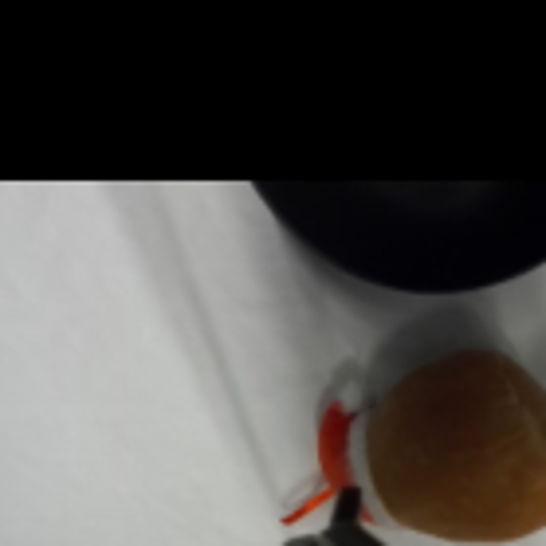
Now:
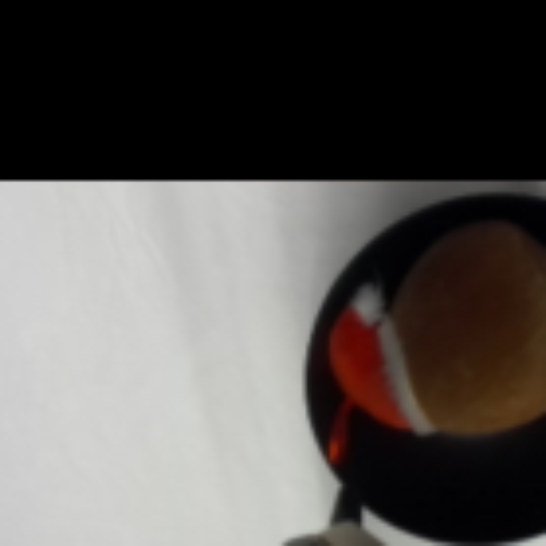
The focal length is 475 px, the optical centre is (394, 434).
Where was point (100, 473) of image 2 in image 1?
[20, 337]
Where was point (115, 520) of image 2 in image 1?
[52, 397]
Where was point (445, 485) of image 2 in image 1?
[429, 248]
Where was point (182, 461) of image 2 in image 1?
[113, 302]
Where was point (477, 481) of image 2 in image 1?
[467, 239]
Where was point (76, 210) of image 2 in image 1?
out of view
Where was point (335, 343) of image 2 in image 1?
moved
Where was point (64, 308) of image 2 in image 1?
out of view
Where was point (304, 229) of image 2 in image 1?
out of view
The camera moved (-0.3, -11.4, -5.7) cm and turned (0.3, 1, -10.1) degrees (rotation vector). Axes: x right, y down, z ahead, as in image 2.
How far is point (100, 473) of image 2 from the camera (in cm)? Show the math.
Match in image 1: (20, 337)
Lens distortion: small
Without the rotation = (20, 337) rotated by (-0.3, -1, 10.1) degrees = (30, 273)
Disparity in y = 273 - 473 = -200 px
Pixels from centre = 273 - 434 = -161 px
Depth = (focal length * move down - pixels from centre * move ahead) / disparity = (475 * (-11.4) - (-161) * (-5.7)) / (-200) = (-5415 - 917.7) / (-200) = -6332.7 / (-200) = 31.7 cm
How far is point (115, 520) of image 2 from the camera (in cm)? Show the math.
Match in image 1: (52, 397)
Lens distortion: small
Without the rotation = (52, 397) rotated by (-0.3, -1, 10.1) degrees = (51, 338)
Disparity in y = 338 - 520 = -182 px
Pixels from centre = 338 - 434 = -96 px
Depth = (focal length * move down - pixels from centre * move ahead) / disparity = (475 * (-11.4) - (-96) * (-5.7)) / (-182) = (-5415 - 547.2) / (-182) = -5962.2 / (-182) = 32.8 cm
